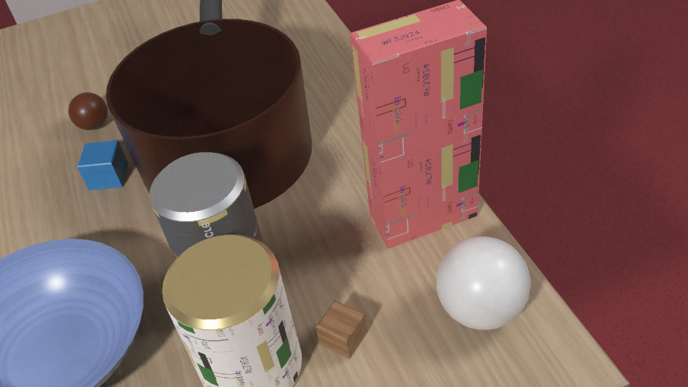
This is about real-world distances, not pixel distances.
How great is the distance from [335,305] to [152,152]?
0.655 ft

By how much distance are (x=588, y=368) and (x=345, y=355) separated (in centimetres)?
17.1

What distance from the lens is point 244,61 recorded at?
714mm

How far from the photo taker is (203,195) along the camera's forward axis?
48.6 cm

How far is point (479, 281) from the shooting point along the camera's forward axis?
0.490 metres

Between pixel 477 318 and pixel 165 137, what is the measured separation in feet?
0.910

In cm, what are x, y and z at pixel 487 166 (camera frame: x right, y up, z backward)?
(37.2, 7.0, -187.1)

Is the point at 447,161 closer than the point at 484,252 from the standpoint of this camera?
No

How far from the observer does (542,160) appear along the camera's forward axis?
1867 mm

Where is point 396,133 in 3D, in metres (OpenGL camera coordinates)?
(0.037, 0.042, -0.510)

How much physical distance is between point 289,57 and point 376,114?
0.202 m

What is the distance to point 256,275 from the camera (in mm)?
449

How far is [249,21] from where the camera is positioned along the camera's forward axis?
678mm

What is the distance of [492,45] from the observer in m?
2.229

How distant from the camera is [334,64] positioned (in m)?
0.778

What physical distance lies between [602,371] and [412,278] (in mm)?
154

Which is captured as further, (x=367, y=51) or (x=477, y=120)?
(x=477, y=120)

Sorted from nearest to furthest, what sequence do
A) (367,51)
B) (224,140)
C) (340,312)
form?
(367,51)
(340,312)
(224,140)

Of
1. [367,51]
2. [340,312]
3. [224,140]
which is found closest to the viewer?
[367,51]

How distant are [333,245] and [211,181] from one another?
0.146 meters

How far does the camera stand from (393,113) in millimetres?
496

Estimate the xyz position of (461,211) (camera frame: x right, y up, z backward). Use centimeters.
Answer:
(9.6, -1.5, -59.7)
